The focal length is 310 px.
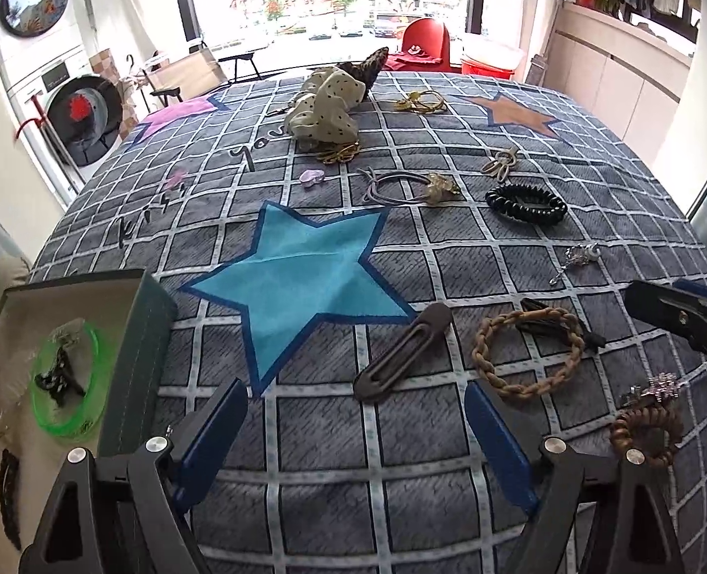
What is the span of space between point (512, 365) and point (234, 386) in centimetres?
12.2

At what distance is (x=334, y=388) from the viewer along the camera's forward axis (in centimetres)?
13.1

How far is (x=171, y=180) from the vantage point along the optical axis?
243mm

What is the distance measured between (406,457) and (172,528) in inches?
3.75

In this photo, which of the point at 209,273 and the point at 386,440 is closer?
the point at 386,440

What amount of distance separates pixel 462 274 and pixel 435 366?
0.06 meters

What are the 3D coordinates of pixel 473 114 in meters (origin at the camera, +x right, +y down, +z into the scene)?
(0.135, -0.196, 0.294)

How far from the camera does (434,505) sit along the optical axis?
0.10m

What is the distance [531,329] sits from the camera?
0.14 meters

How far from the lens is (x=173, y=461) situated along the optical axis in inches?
2.45

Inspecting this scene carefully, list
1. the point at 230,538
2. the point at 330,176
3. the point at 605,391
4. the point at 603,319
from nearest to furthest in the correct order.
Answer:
the point at 230,538, the point at 605,391, the point at 603,319, the point at 330,176

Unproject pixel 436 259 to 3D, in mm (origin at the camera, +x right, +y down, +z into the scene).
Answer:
(46, -16, 170)

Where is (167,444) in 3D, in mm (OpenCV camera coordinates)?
(-51, 43, 66)

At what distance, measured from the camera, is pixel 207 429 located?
0.253ft

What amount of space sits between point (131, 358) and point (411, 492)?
13.5cm

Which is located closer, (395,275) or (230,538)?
(230,538)

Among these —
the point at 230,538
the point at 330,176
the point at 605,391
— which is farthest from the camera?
the point at 330,176

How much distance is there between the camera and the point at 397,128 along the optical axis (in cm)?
26.8

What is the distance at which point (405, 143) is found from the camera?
24.6cm

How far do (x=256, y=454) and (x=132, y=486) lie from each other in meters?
0.07

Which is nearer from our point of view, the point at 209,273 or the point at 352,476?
the point at 352,476

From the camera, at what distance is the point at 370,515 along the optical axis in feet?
0.32

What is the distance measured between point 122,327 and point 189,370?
0.179 ft
